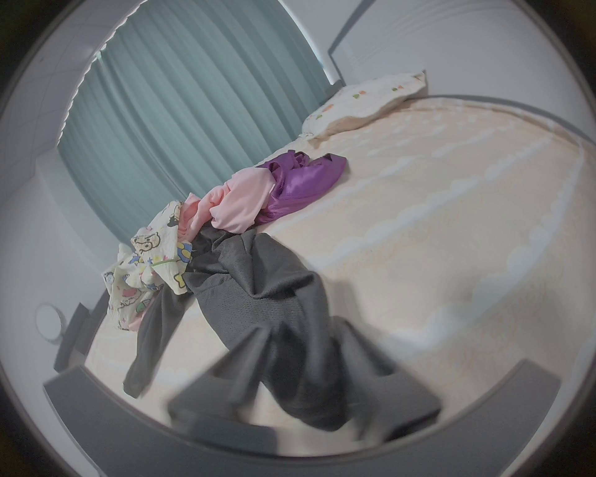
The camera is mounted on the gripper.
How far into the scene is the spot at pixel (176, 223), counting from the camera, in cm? 18.9 cm
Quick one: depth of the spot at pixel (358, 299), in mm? 87 mm
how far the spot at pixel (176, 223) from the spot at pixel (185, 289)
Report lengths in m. 0.097 m
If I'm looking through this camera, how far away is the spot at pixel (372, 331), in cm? 7.2 cm
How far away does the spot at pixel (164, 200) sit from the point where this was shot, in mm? 1449 mm
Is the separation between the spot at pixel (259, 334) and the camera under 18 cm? Yes
